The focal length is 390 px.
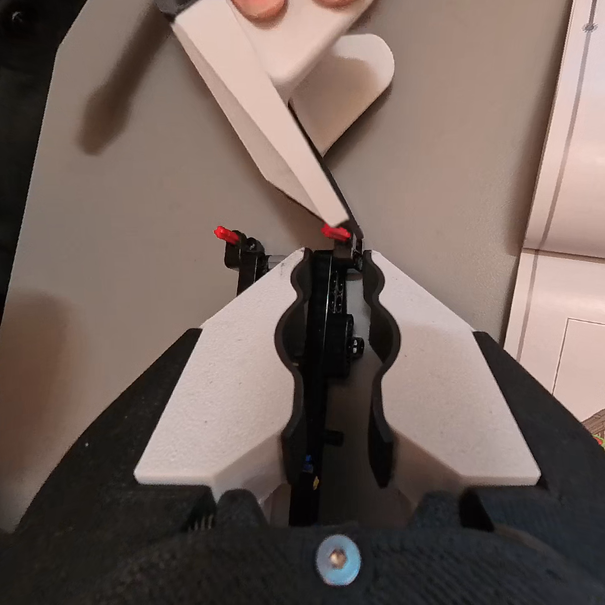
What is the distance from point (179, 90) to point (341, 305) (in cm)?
15.0

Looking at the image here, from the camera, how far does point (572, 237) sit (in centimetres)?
11.2

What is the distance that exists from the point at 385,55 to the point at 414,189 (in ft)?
0.17

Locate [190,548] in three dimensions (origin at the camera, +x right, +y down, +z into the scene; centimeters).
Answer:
(-1.4, 3.2, 5.4)

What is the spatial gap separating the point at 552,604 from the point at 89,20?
32.7 centimetres

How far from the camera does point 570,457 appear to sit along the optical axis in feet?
0.21

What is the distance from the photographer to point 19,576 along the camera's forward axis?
2.23 inches

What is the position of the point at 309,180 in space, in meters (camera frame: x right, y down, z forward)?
(0.003, -0.034, 0.106)

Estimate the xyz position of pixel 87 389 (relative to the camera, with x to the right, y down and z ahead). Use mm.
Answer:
(-115, 46, 229)

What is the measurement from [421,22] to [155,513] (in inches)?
7.30

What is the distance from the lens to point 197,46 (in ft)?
0.32

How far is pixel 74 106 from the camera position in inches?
9.66

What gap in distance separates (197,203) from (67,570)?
6.63 inches

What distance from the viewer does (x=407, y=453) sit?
68mm

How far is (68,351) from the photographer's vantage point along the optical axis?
0.24m

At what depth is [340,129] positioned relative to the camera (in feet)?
0.50

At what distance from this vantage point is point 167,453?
7.0 centimetres
